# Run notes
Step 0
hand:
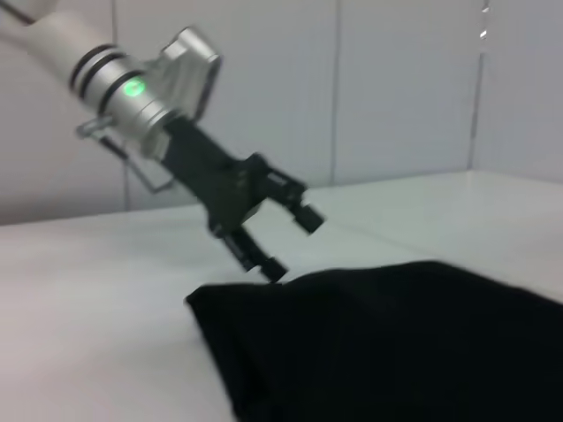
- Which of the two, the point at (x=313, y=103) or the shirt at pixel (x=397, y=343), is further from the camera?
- The point at (x=313, y=103).
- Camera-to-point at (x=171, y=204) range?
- About 90.6 cm.
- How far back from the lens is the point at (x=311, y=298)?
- About 48.5 cm.
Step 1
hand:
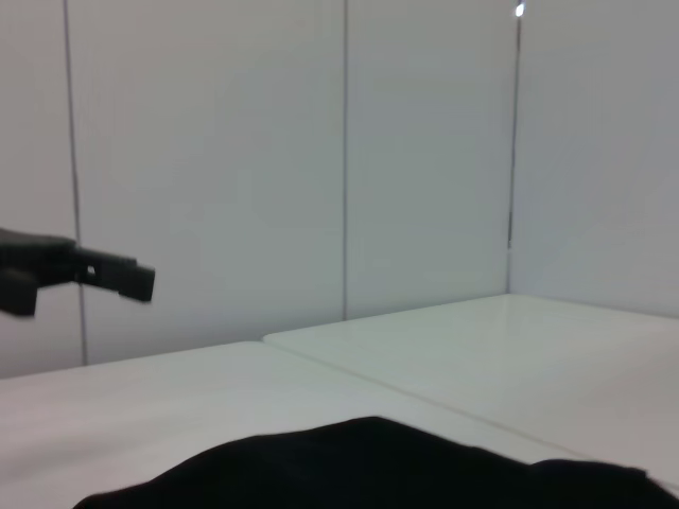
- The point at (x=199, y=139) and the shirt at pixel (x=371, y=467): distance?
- About 55.2 cm.
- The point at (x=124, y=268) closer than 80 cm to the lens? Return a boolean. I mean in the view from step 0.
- True
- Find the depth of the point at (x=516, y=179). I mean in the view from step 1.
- About 126.2 cm.
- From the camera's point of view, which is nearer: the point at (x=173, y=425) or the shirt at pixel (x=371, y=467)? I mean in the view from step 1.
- The shirt at pixel (x=371, y=467).
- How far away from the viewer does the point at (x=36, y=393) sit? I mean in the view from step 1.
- About 66.7 cm.
